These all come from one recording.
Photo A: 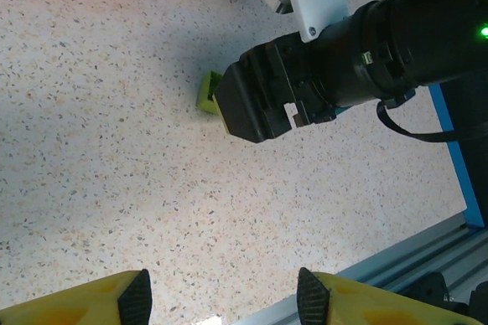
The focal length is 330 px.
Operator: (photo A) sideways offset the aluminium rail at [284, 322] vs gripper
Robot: right by 5.7 centimeters
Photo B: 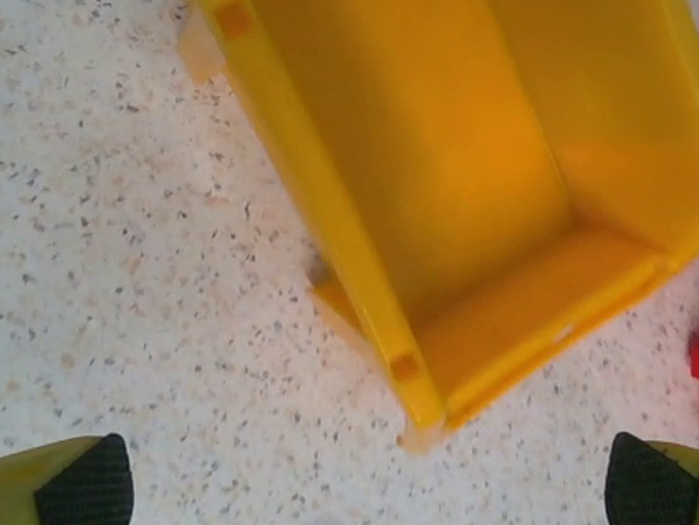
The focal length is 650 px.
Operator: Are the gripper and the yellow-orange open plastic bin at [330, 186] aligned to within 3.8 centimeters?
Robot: yes
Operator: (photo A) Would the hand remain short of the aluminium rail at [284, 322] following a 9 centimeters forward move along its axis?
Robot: yes
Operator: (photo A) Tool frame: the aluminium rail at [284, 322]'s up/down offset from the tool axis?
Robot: down by 19.7 centimeters
